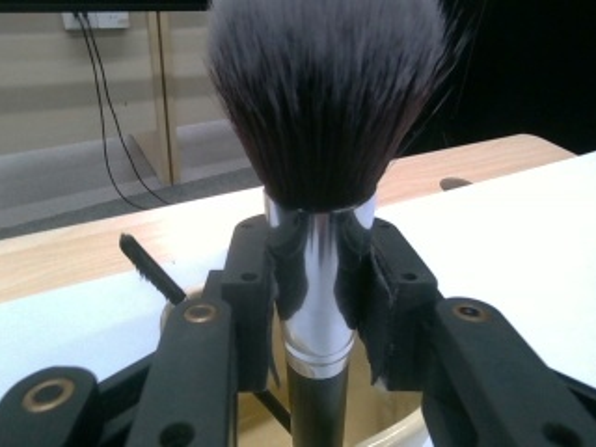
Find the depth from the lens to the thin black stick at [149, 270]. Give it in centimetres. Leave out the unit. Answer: 12.9
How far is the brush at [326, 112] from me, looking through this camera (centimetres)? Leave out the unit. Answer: 6.6
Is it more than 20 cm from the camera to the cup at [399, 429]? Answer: No.
